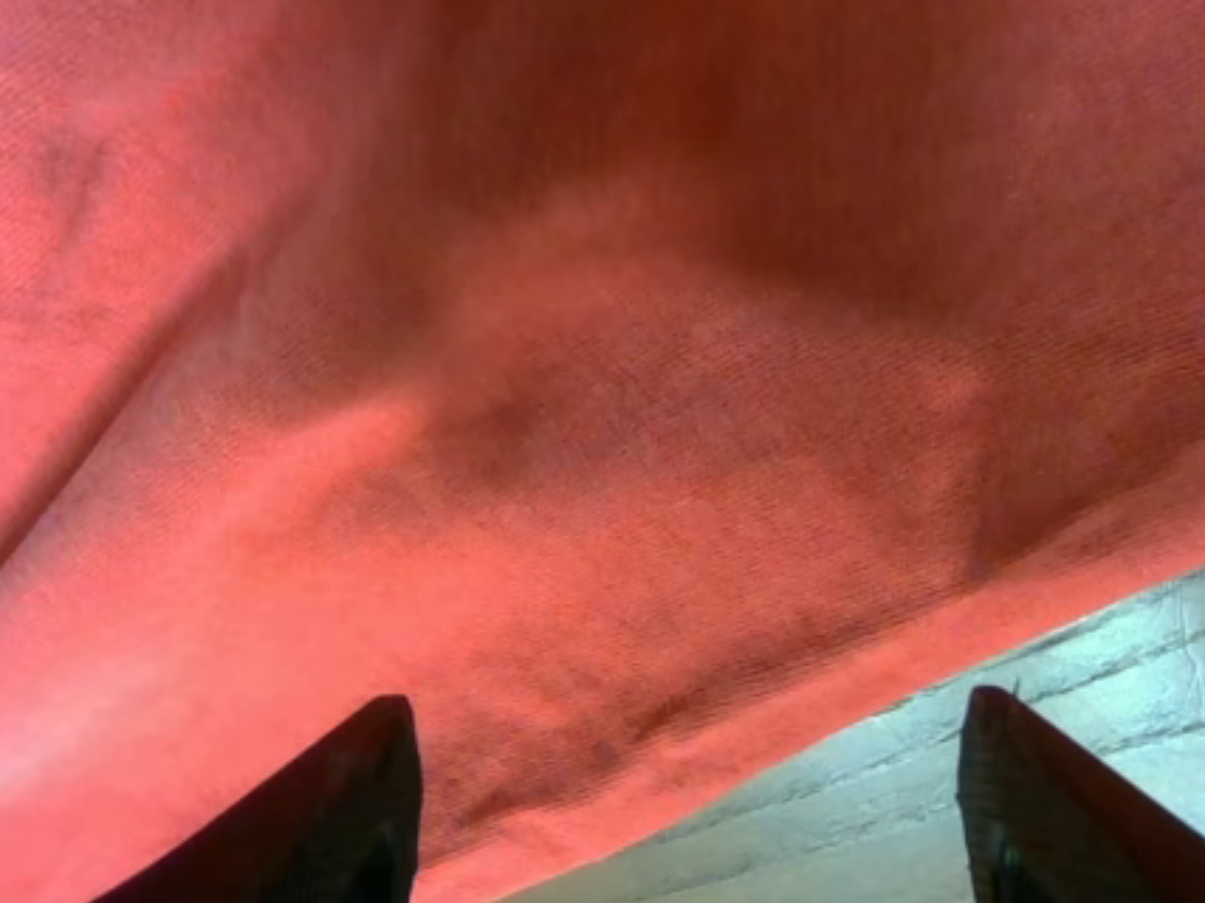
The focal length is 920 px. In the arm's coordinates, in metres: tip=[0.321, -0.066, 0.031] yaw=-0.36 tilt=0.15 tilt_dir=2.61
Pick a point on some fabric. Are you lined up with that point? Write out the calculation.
Fabric: at (582, 334)
Spot straight below the gripper: (722, 574)
Gap right in the image ≈ -0.019 m
Gap up in the image ≈ 0.033 m
Image right, in the arm's axes = (cos(yaw), sin(yaw)) = (cos(-0.36), sin(-0.36)) = (0.936, -0.352)
Image up, in the arm's axes = (-sin(yaw), cos(yaw)) = (0.352, 0.936)
Move = gap right * image right + gap up * image up = -0.019 * (0.936, -0.352) + 0.033 * (0.352, 0.936) = (-0.006, 0.038) m
Target = tip + move = (0.321, -0.066) + (-0.006, 0.038) = (0.315, -0.028) m
Distance to move = sqrt((-0.006)^2 + 0.038^2) = 0.038 m
Lined up (within 0.02 m)? 0.038 >= 0.02, so no
